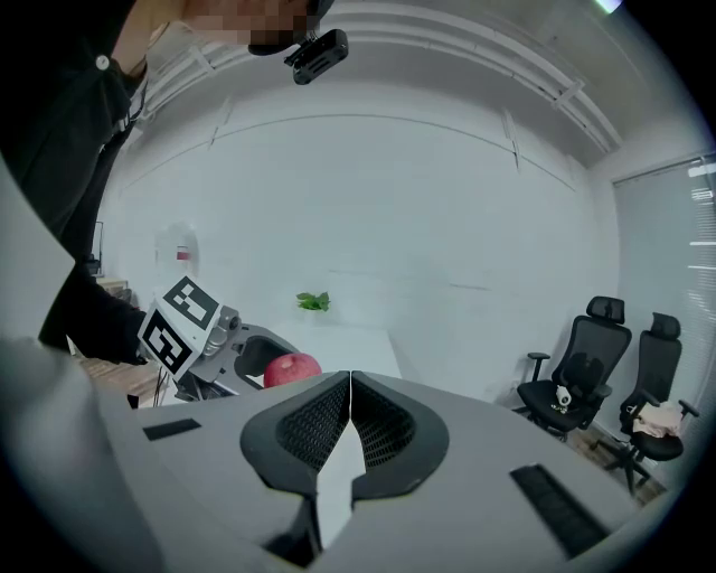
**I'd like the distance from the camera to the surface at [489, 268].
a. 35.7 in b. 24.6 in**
a

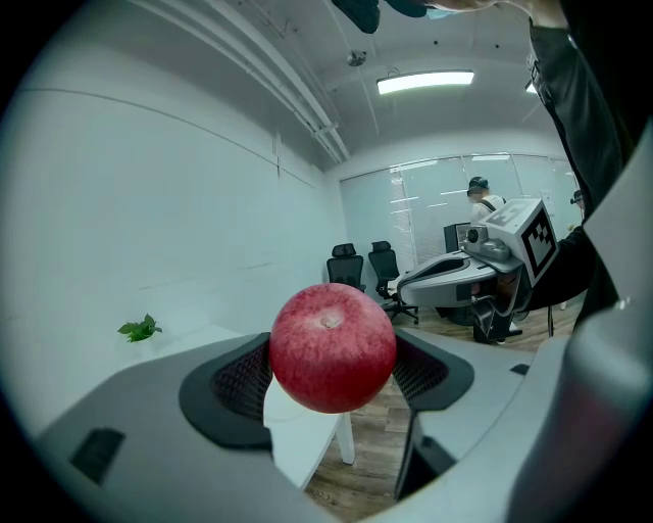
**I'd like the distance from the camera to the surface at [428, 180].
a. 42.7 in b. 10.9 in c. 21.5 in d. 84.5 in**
d

